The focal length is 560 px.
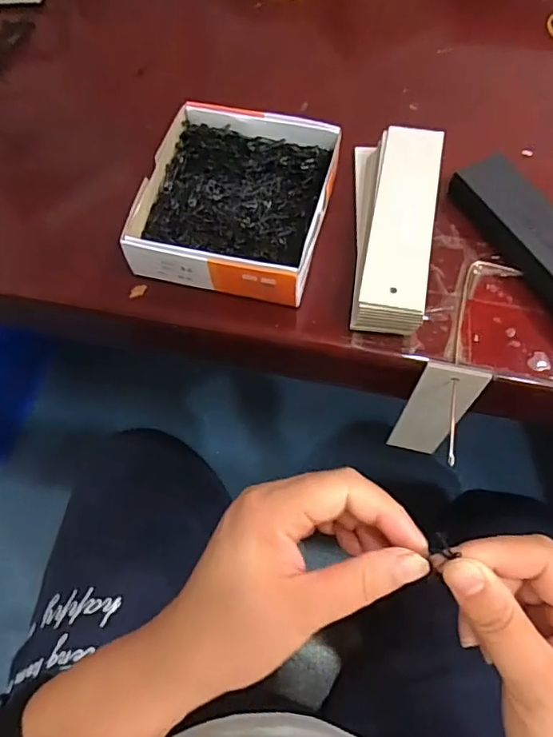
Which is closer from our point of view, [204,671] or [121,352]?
[204,671]

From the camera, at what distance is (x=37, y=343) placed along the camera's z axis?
104.3cm

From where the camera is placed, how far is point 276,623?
22.6 cm

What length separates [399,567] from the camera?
0.756ft

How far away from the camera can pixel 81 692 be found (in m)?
0.235

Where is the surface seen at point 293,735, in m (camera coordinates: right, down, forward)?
(0.011, 0.230, 0.350)

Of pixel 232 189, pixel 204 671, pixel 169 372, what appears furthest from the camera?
pixel 169 372

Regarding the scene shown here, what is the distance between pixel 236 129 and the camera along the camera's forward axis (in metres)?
0.337

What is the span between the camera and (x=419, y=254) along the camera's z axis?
0.960 ft

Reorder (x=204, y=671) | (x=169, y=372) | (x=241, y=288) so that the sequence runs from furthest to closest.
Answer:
(x=169, y=372) → (x=241, y=288) → (x=204, y=671)

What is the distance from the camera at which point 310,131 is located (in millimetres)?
333

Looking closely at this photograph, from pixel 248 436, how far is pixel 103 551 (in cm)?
56.2

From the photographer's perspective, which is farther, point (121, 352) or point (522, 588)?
point (121, 352)

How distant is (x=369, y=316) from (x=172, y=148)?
0.163m

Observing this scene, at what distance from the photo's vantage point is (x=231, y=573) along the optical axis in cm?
23.0

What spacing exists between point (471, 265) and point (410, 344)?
0.064m

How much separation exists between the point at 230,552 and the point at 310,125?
243 mm

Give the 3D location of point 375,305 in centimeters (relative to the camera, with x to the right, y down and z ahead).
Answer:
(5.0, -3.2, 28.0)

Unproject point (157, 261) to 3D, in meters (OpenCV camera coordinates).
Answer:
(-0.064, -0.057, 0.300)

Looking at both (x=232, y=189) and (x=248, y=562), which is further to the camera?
(x=232, y=189)

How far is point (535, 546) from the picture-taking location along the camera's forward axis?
0.751 ft

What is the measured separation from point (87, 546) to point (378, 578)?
1.109 feet

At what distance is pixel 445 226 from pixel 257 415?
2.404ft
